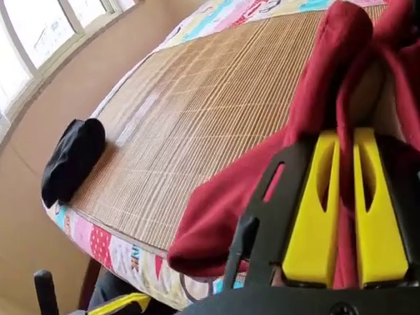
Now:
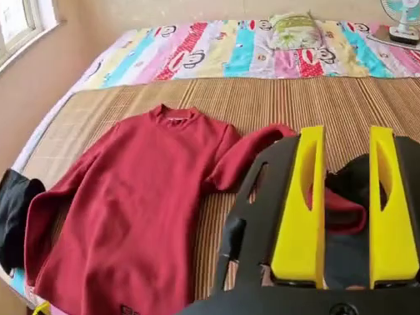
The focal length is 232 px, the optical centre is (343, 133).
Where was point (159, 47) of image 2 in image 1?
[237, 5]
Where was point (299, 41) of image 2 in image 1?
out of view
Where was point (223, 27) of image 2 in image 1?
out of view
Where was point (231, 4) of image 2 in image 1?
out of view
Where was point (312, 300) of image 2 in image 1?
on the gripper
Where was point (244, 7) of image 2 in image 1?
out of view
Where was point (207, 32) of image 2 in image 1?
out of view
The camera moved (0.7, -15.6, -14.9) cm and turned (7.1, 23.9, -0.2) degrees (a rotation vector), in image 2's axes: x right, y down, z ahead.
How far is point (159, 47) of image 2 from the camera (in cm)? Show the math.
Same point in image 1: (237, 5)
Lens distortion: too large to triangulate
Depth ≈ 113.6 cm
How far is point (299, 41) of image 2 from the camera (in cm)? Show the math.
Same point in image 1: out of view, so can't triangulate
Depth ≈ 130.8 cm
